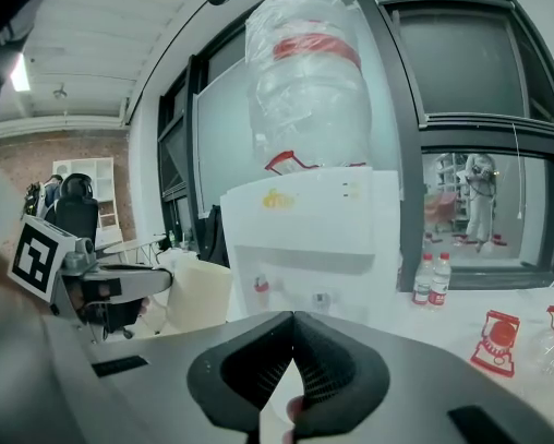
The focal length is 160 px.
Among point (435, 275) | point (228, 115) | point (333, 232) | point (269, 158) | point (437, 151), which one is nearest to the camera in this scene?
point (333, 232)

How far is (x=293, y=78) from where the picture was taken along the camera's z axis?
21.8 centimetres

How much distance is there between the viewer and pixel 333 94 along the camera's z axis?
0.710ft

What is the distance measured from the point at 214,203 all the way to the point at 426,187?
1.50 meters

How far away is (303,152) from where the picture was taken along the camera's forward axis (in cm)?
25.4

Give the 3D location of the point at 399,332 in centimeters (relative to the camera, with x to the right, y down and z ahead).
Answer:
(38.8, 35.5, 38.0)

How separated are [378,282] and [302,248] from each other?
0.11 meters

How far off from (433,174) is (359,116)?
604 millimetres

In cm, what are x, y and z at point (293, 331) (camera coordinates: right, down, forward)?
(0.9, 6.8, 9.0)

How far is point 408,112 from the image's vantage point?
479mm

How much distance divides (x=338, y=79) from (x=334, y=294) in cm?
35.7

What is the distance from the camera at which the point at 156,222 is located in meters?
1.98

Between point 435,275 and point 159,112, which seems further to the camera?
point 159,112

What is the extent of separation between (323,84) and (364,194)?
0.19 m

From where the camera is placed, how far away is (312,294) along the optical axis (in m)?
0.27

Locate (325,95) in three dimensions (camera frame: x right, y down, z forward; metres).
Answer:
(0.070, -0.197, 0.214)

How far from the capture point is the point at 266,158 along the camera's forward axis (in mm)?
311

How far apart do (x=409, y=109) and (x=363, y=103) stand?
1.644ft

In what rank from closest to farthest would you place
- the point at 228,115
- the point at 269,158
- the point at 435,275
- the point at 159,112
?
the point at 269,158, the point at 435,275, the point at 228,115, the point at 159,112

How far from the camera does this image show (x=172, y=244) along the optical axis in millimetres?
1929

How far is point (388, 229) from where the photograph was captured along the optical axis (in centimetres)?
16.1

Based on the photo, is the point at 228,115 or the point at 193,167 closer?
the point at 228,115

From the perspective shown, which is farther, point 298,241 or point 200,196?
point 200,196
